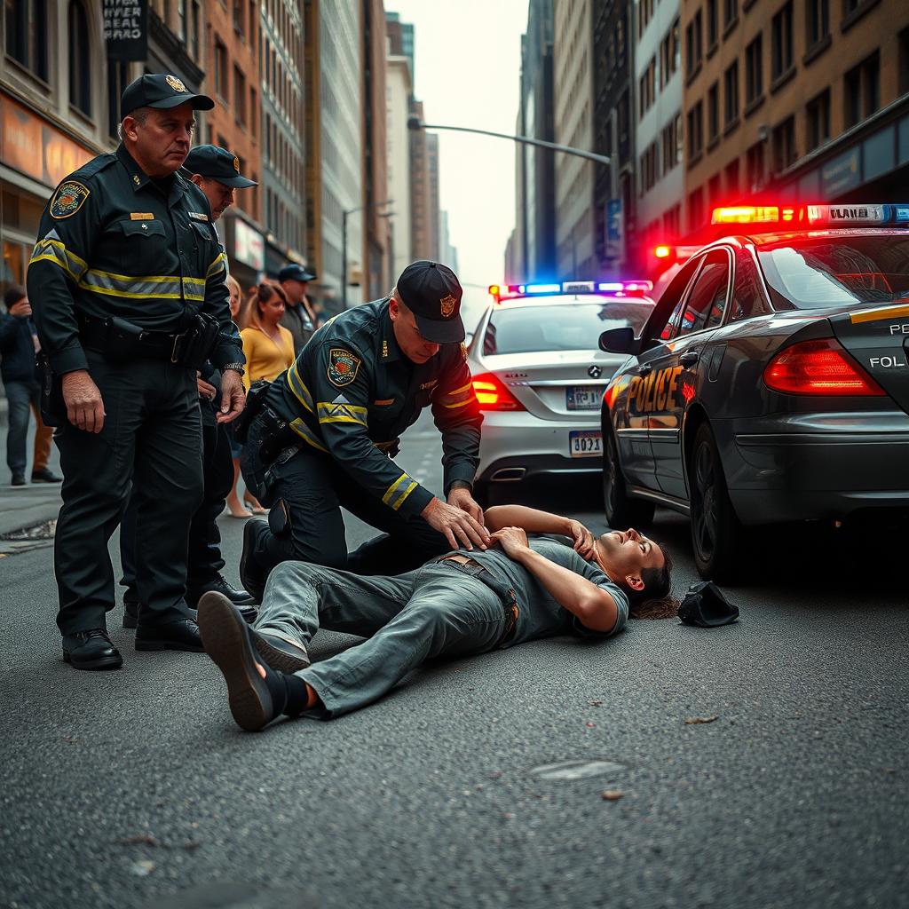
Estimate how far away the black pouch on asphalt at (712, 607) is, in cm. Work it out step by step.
Endpoints: (677, 610), (739, 610)
Physical size ≈ 23.4 cm
Size in the image = 739 - 677 = 62 px
Focal length ≈ 1370 px
Depth = focal length × physical size / size in the image = 1370 × 23.4 / 62 = 517.1 cm
